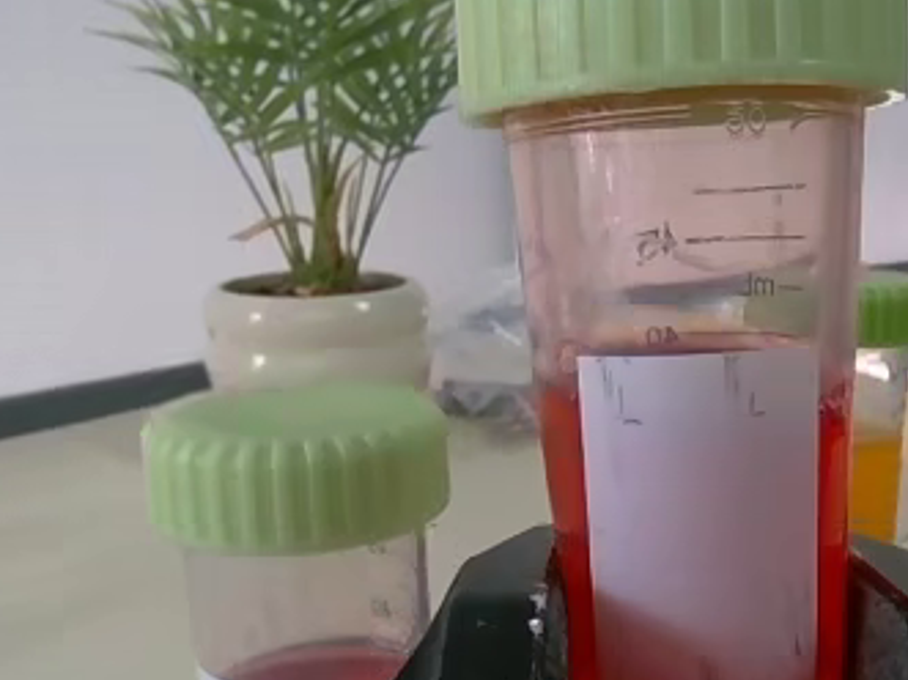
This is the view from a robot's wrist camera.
how big is the green cap at pixel x=325, y=467 lengthwise
Tell me briefly.
=> 3.4 cm.
At what distance from the camera does the green cap at pixel x=325, y=467 appear? Tell me briefly.
=> Roughly 11.6 cm.
